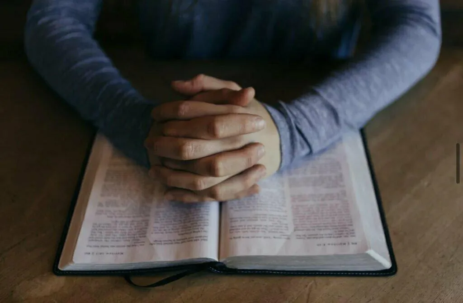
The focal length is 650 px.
Going straight from the black ribbon bookmark at pixel (169, 278) to the open bible at pixel (230, 231) covers 6.9 centimeters.
Tip to tip, the open bible measures about 29.0 centimeters.
The camera is separated from the open bible by 58.2 centimeters.
